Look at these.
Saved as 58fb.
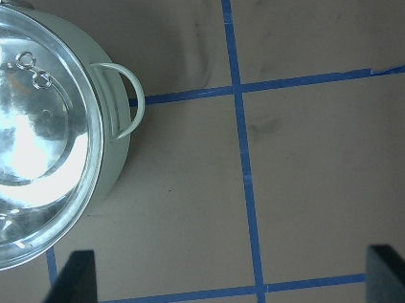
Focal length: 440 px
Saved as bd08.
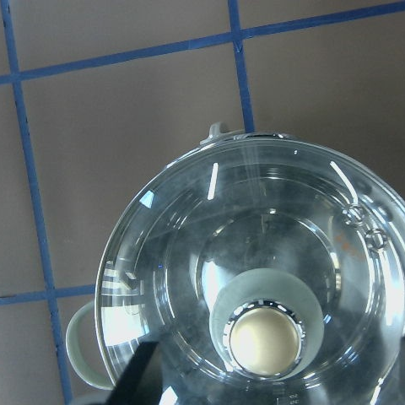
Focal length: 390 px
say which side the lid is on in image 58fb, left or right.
Left.
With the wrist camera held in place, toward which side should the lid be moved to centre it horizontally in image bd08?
Left.
